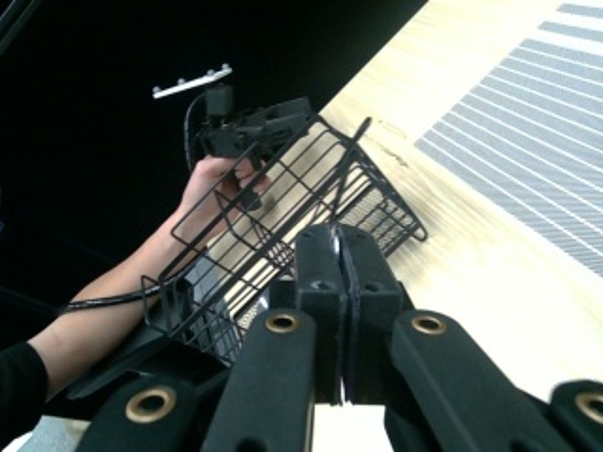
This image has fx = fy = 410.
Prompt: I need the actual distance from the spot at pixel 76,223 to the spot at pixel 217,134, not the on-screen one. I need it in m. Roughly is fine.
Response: About 0.99m apart.

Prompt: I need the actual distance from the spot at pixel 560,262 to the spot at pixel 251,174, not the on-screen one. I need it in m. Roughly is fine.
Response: About 0.32m apart.

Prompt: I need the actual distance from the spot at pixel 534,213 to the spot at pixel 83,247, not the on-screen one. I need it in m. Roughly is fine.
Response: About 1.31m apart.

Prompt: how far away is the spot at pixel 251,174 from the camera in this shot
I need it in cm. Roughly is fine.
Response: Looks like 49cm.

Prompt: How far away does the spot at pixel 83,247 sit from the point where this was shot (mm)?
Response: Looks like 1294mm.

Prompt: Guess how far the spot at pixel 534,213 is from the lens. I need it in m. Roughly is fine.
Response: The camera is 0.32m from the spot at pixel 534,213.

